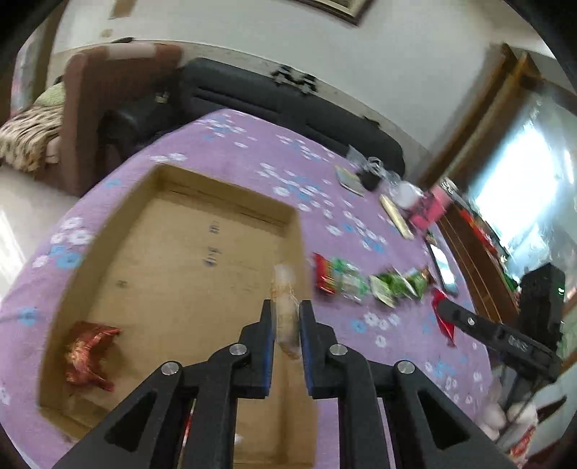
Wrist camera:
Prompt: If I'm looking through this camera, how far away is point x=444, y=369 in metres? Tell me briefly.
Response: Point x=444, y=369 lies at roughly 0.264 metres from the camera.

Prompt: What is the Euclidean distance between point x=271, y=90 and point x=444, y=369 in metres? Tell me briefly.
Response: The 3D distance between point x=271, y=90 and point x=444, y=369 comes to 1.582 metres.

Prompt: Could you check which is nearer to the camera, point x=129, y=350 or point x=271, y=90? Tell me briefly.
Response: Depth-wise, of point x=129, y=350 and point x=271, y=90, the nearer is point x=129, y=350.

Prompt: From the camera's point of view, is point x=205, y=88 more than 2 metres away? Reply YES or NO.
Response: NO

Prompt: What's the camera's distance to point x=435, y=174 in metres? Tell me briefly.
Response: The z-distance from the camera to point x=435, y=174 is 1.422 metres.

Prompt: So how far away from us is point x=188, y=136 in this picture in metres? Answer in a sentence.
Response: Relative to the camera, point x=188, y=136 sits at a depth of 0.375 metres.

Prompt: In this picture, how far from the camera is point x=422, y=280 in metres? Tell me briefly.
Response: The scene depth at point x=422, y=280 is 0.352 metres.

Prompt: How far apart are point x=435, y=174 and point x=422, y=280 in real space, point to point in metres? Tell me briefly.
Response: Between point x=435, y=174 and point x=422, y=280, the distance is 1.585 metres.

